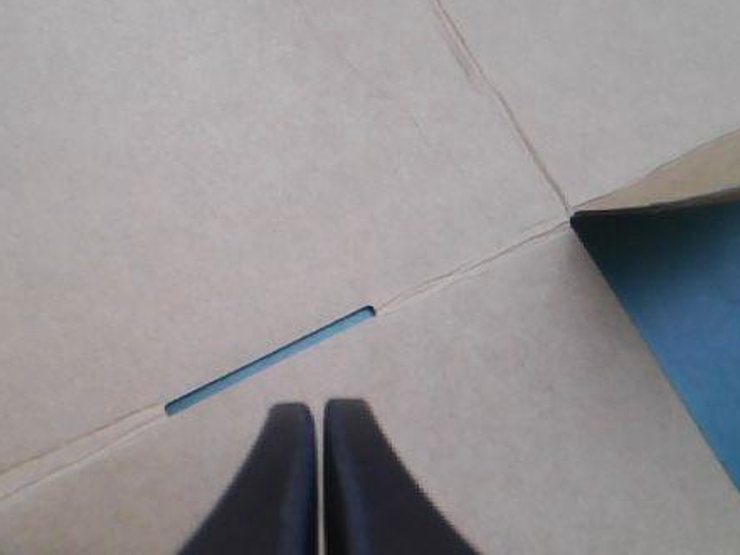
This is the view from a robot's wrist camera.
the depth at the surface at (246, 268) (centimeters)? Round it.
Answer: The surface at (246, 268) sits about 23 centimeters away.
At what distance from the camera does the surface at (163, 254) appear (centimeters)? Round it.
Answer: Maybe 22 centimeters.
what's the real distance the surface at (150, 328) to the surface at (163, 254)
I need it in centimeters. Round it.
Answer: About 2 centimeters, straight-line.
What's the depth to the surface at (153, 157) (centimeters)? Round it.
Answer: The depth is 23 centimeters.
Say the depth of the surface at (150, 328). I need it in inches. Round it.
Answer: It's roughly 9 inches from the lens.
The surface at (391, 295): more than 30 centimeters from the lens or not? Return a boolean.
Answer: False
